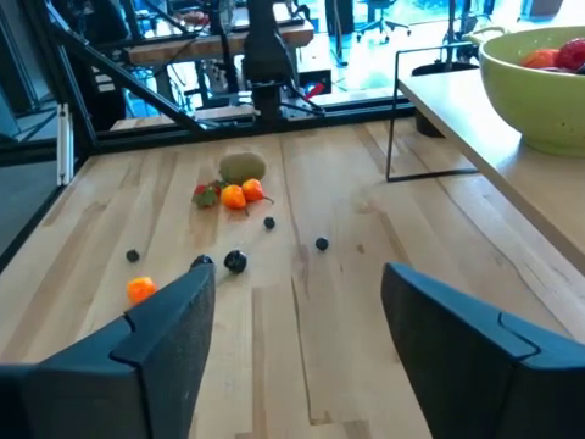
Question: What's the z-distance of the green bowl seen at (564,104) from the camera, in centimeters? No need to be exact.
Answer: about 26 centimeters

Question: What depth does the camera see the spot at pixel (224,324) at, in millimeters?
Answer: about 383 millimeters

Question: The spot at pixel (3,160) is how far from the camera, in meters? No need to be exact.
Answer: about 0.75 meters

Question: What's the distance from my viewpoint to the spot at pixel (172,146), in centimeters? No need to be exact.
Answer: about 76 centimeters

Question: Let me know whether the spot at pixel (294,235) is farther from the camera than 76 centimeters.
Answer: no

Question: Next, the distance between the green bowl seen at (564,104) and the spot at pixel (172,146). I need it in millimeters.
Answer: about 647 millimeters

